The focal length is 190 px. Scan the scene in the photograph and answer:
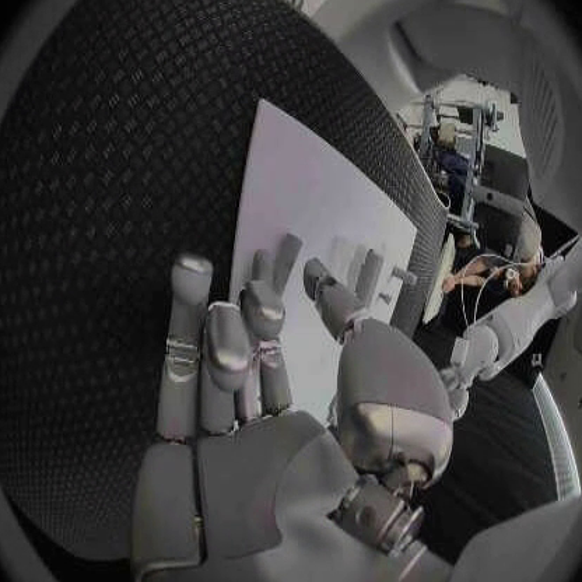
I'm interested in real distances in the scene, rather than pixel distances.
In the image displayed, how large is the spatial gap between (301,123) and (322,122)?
0.03 m

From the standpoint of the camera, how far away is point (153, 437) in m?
0.13

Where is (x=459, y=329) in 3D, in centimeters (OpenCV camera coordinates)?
(245.5, 41.4, 203.9)

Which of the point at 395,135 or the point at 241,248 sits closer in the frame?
the point at 241,248

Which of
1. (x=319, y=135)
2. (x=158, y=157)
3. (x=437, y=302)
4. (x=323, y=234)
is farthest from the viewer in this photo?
(x=437, y=302)

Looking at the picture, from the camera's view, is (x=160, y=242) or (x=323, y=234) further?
(x=323, y=234)

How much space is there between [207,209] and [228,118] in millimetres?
53

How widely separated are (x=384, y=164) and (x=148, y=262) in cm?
27.6

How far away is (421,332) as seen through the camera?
209.7cm

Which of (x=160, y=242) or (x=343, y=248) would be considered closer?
(x=160, y=242)

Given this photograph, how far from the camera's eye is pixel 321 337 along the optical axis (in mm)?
237

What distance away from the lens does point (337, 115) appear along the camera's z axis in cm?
15.1

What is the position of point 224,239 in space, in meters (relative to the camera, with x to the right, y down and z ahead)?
(-0.048, -0.030, 0.130)

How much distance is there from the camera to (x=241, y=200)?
0.410ft

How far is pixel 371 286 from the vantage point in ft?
0.71

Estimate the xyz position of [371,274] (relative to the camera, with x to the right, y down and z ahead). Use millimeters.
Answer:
(96, -16, 212)

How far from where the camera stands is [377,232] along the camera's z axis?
9.57 inches

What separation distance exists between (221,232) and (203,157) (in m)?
0.04

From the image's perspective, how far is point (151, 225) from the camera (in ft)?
0.32

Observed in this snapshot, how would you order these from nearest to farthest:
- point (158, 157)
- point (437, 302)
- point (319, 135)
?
point (158, 157), point (319, 135), point (437, 302)

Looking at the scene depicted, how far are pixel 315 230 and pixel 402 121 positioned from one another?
6.104 feet

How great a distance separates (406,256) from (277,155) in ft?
1.09

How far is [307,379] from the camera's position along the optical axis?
24.9 centimetres
